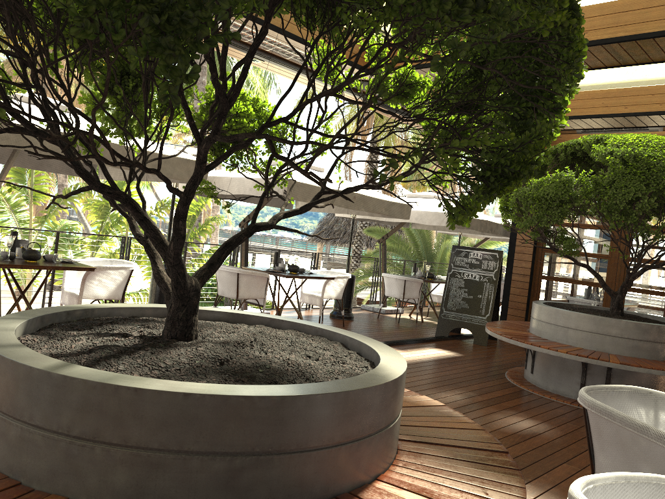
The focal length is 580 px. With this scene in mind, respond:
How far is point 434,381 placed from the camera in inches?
224

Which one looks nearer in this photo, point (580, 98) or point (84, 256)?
point (580, 98)

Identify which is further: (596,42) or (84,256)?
(84,256)

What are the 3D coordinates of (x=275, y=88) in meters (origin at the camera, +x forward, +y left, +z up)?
(26.40, 2.60, 6.89)

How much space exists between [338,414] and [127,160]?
961 millimetres

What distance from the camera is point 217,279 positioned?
7.23 metres

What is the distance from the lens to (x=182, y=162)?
529cm

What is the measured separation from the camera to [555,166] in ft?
20.7

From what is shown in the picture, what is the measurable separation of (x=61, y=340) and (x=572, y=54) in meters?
2.00

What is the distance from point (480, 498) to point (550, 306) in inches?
179

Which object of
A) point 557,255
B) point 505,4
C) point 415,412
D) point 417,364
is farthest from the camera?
point 557,255

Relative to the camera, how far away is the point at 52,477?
5.20ft

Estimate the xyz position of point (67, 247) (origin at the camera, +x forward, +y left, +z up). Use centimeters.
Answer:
(1223, 564, -20)

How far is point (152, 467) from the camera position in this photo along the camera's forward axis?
1.55 m

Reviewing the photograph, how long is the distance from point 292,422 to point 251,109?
2.19 meters

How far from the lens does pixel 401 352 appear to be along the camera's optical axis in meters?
7.02

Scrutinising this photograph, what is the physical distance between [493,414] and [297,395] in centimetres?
357

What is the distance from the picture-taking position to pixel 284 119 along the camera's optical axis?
1858 mm

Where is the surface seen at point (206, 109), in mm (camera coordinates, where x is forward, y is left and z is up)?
(3466, 756, 776)

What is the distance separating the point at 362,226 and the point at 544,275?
8524 mm

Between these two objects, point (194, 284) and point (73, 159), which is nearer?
point (73, 159)

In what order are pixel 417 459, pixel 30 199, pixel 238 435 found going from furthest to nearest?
pixel 30 199 > pixel 417 459 > pixel 238 435

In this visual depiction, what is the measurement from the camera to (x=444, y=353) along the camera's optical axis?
287 inches
